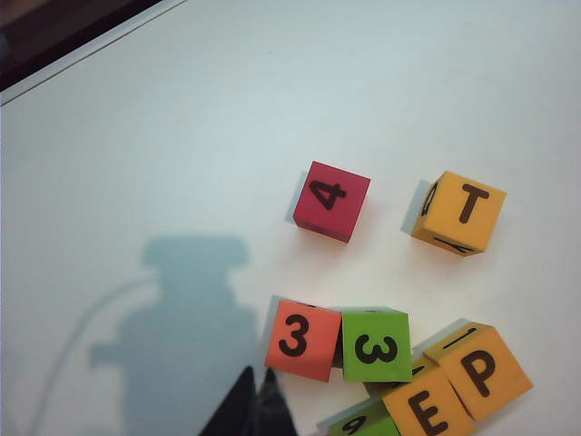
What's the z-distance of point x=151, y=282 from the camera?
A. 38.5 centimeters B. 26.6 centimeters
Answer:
A
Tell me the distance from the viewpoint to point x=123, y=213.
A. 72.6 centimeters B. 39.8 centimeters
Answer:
B
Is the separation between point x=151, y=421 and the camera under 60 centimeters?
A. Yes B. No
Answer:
A
